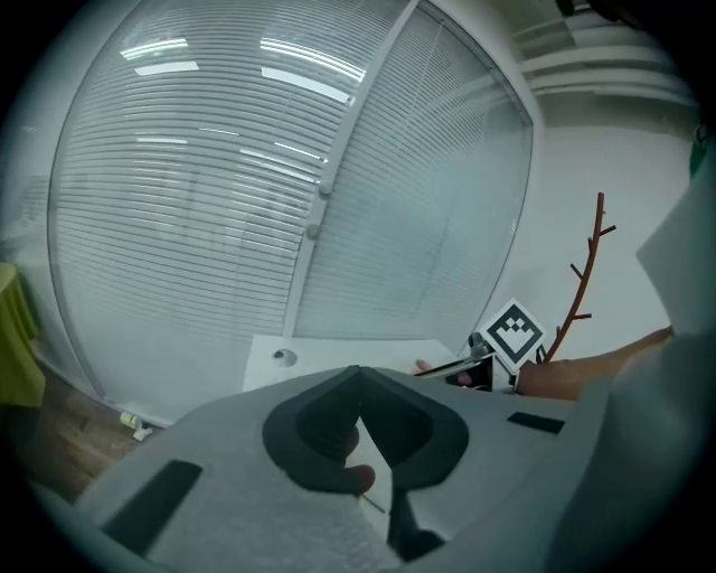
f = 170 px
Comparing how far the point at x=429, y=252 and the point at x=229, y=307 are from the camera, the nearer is the point at x=229, y=307.
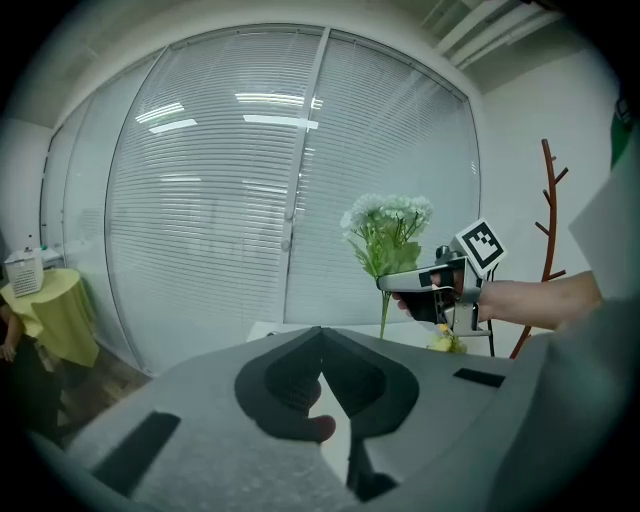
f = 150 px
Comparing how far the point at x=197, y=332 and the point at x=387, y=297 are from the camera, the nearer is the point at x=387, y=297.
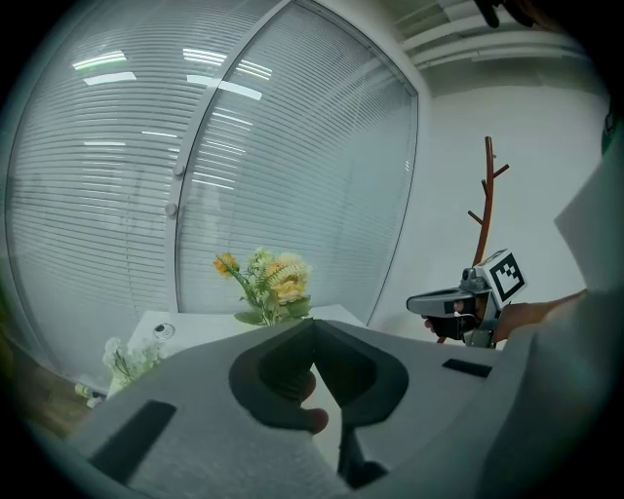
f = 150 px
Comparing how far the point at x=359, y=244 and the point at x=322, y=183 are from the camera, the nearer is the point at x=322, y=183.
